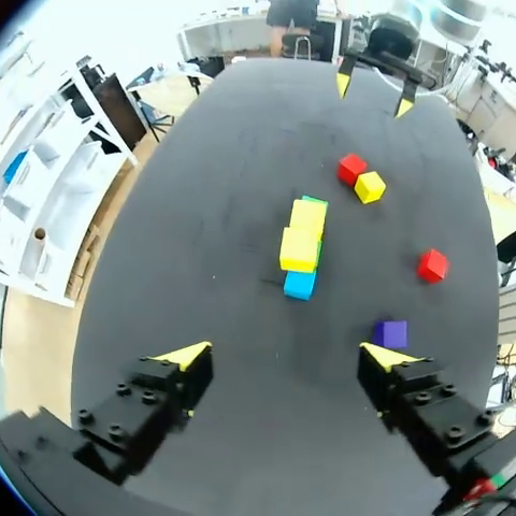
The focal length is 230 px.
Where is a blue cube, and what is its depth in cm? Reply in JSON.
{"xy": [299, 284], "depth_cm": 24.1}
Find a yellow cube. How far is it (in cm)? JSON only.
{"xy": [371, 187], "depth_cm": 28.0}
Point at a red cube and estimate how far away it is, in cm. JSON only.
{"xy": [352, 166], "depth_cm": 29.4}
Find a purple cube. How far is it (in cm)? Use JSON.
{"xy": [389, 333], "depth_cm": 22.1}
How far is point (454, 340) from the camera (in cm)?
23.8
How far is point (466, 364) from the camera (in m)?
0.22
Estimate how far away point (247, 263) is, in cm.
28.2
